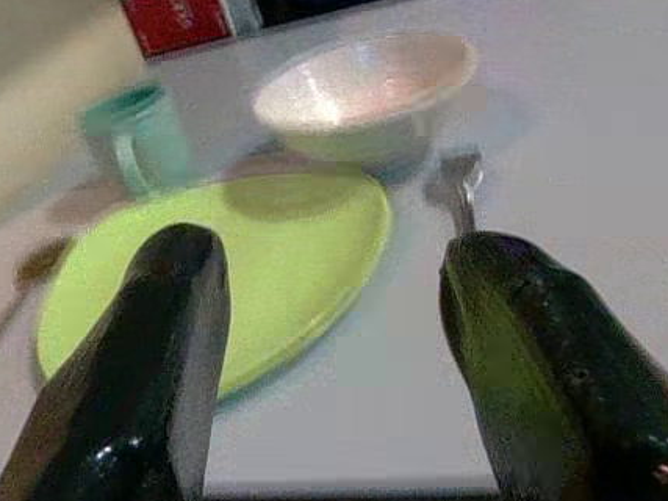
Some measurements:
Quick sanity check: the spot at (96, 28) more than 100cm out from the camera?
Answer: no
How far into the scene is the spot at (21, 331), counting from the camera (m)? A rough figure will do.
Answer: Approximately 0.40m.
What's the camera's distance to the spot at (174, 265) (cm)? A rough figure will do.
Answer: It's roughly 8cm from the lens.
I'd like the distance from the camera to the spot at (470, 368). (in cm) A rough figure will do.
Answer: That's 10cm.
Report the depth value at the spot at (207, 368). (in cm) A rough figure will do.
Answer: The depth is 8cm.
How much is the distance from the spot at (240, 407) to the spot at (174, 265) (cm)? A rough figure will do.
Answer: ~23cm
